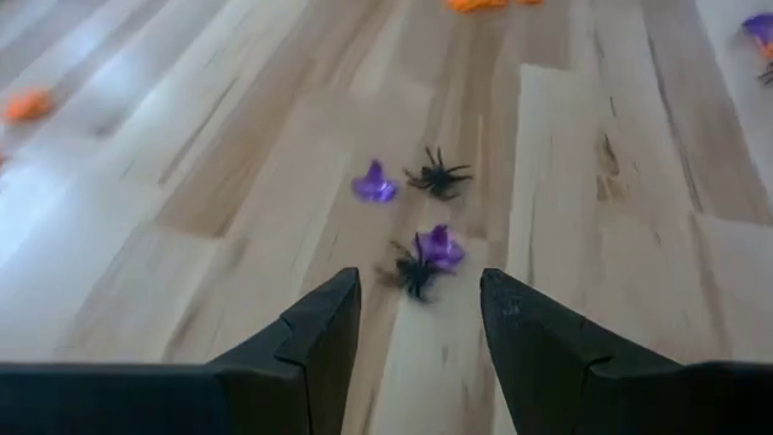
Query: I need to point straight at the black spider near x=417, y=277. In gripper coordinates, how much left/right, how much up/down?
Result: right: 0.2 centimeters and down: 2.9 centimeters
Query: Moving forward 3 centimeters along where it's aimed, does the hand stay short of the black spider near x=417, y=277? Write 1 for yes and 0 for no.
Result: 1
